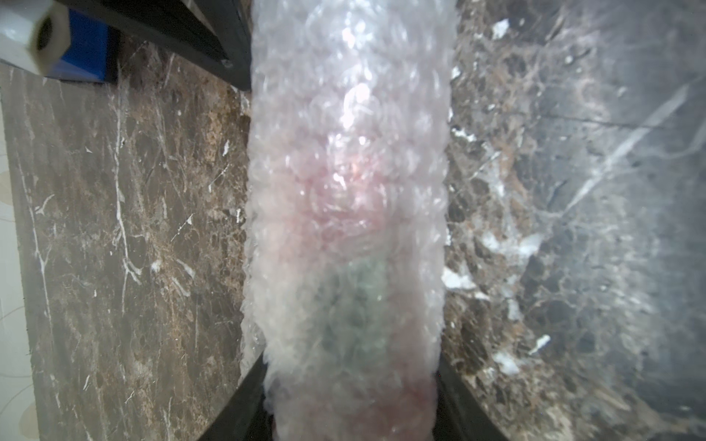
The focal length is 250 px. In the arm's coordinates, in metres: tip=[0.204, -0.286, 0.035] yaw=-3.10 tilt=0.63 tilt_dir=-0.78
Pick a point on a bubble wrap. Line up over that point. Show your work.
Bubble wrap: at (344, 69)
Where the gripper would land: (376, 329)
Error right in the picture ≈ 0.015 m (measured in the arm's xy plane; from this camera angle, the point appears left of the landing spot)
Error up in the picture ≈ 0.084 m
Picture right, in the arm's axes = (cos(yaw), sin(yaw)) = (cos(-3.10), sin(-3.10)) = (-0.999, -0.042)
Picture up, in the arm's axes = (-sin(yaw), cos(yaw)) = (0.042, -0.999)
Move = error right * picture right + error up * picture up = 0.015 * (-0.999, -0.042) + 0.084 * (0.042, -0.999) = (-0.011, -0.085) m
Target = tip + move = (0.204, -0.286) + (-0.011, -0.085) = (0.193, -0.371) m
Length of the move = sqrt((-0.011)^2 + (-0.085)^2) = 0.086 m
Lined up before the move (within 0.02 m)? 0.086 >= 0.02, so no
